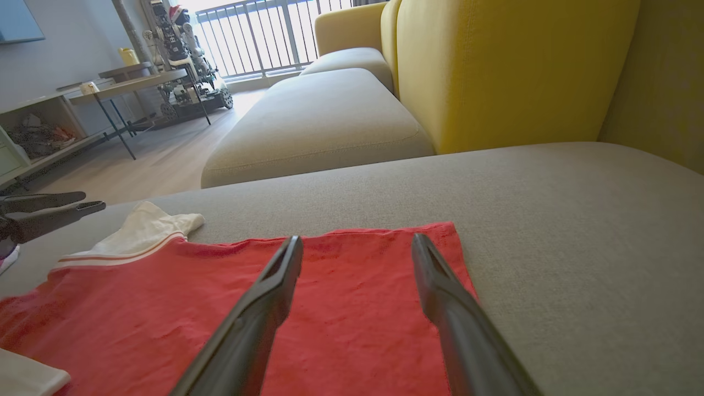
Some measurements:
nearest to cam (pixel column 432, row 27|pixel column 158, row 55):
pixel column 432, row 27
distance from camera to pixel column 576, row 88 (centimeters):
42.7
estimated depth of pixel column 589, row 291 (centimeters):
18.7
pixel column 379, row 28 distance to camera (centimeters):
208.2
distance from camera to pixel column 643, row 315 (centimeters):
16.6
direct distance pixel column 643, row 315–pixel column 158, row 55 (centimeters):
294.6
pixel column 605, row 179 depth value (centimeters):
29.4
